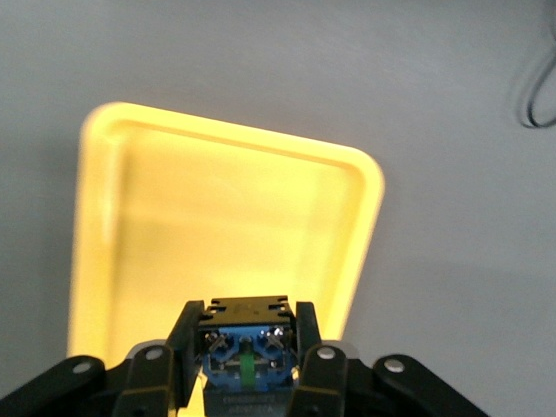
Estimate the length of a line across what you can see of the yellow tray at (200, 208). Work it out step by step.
Physical size ~ 26.9 cm
Edges: (75, 226), (357, 280)
Apparent size = sqrt((357 - 75)**2 + (280 - 226)**2) = 287 px
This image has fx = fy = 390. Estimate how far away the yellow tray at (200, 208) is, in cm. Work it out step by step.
Depth = focal length * physical size / apparent size = 390 * 26.9 / 287 = 36.6 cm
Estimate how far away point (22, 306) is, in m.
0.413
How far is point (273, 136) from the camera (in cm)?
33.4
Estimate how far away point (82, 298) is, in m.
0.377
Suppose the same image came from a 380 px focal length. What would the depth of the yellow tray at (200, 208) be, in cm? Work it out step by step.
Depth = focal length * physical size / apparent size = 380 * 26.9 / 287 = 35.6 cm
